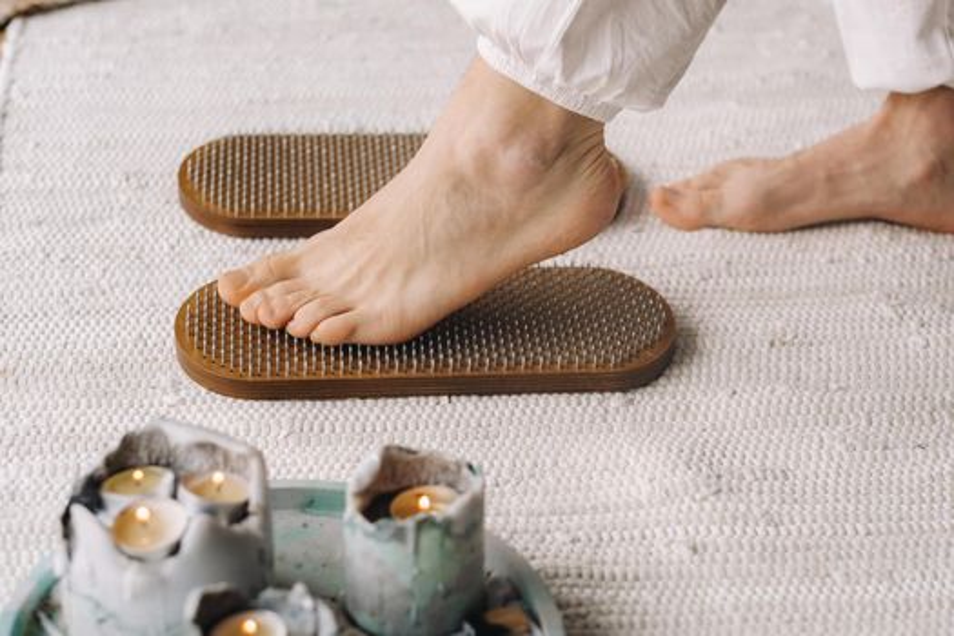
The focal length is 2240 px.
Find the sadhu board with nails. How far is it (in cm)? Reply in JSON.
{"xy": [453, 351], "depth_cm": 132.7}
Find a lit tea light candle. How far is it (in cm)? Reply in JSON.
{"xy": [149, 527], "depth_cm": 103.1}
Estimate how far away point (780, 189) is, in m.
1.475
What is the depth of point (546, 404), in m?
1.306
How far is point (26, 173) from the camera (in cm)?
152.0
